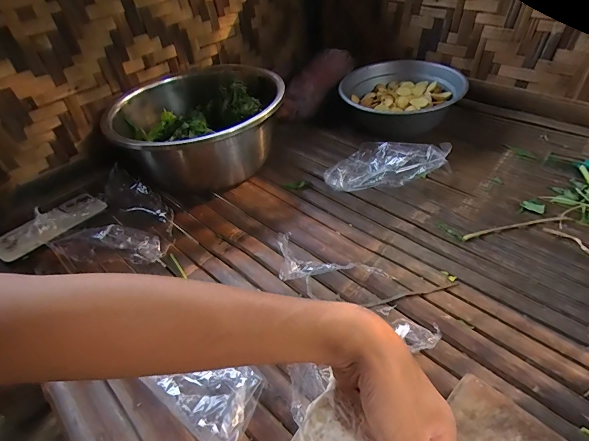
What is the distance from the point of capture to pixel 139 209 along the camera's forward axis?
1.938 ft

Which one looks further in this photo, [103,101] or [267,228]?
[103,101]

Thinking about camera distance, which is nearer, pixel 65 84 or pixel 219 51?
pixel 65 84

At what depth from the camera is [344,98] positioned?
27.66 inches

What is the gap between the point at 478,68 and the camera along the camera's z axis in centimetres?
73.5

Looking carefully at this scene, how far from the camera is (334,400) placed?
0.26 metres

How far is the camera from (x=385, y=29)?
0.83 meters

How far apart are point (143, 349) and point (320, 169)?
492 mm

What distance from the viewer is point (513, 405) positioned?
1.018 ft

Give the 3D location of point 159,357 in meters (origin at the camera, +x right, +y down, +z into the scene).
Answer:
(-0.079, 0.080, 0.208)

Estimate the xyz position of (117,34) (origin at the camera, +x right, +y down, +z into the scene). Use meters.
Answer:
(-0.323, -0.338, 0.649)

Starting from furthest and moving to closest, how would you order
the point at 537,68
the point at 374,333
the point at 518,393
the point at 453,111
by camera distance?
1. the point at 453,111
2. the point at 537,68
3. the point at 518,393
4. the point at 374,333

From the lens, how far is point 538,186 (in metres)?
0.56

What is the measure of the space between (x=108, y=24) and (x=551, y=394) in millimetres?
810

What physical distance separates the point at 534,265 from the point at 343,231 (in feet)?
0.82

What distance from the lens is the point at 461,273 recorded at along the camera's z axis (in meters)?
0.46

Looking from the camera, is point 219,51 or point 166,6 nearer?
point 166,6

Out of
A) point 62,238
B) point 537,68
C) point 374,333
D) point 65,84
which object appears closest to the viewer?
point 374,333

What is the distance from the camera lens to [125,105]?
659 mm

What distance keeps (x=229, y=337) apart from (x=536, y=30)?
30.07 inches

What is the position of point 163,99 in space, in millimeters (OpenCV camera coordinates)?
(-258, -238, 699)

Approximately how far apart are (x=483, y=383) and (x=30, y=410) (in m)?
0.98

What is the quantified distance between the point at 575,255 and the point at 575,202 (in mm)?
108
